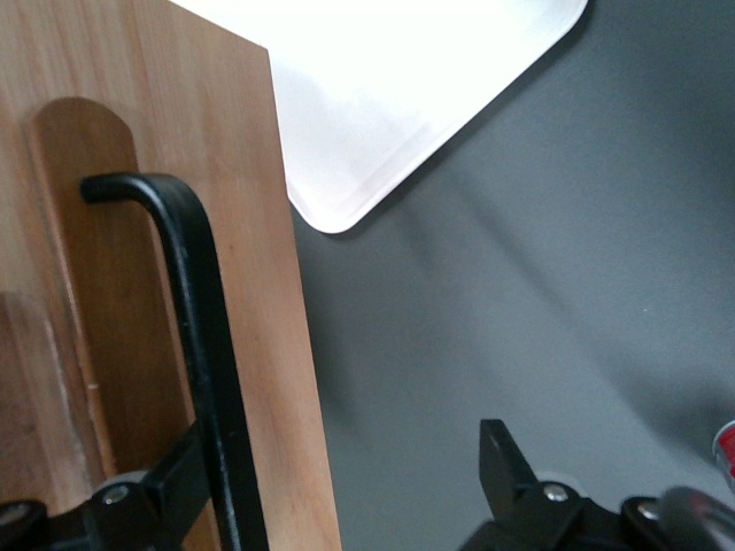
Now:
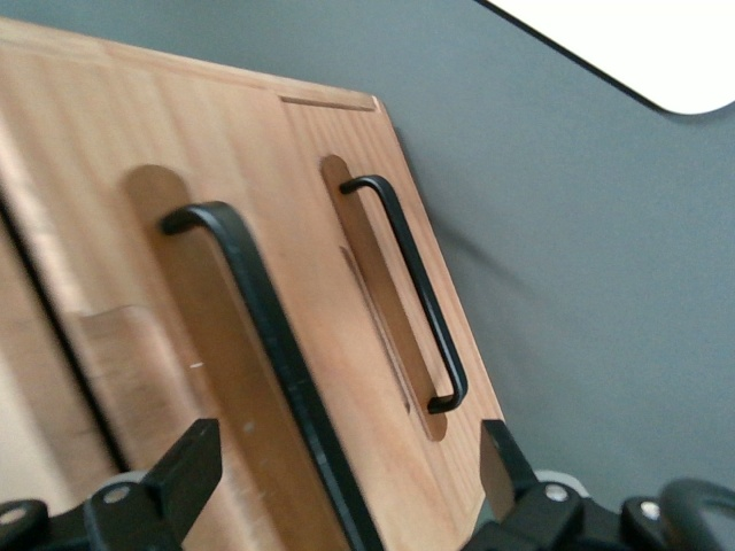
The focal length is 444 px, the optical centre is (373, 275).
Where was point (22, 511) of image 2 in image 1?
on the gripper
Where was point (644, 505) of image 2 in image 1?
on the gripper
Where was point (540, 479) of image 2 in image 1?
on the gripper
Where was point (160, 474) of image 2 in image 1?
on the gripper
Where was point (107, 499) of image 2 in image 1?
on the gripper
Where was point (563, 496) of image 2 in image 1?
on the gripper
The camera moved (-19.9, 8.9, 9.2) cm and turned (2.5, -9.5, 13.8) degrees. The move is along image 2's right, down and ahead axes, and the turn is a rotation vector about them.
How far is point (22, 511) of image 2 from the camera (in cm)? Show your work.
In image 1: it moves with the camera, so can't triangulate
Depth ≈ 9.3 cm
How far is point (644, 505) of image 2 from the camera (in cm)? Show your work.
In image 1: it moves with the camera, so can't triangulate
Depth ≈ 9.0 cm
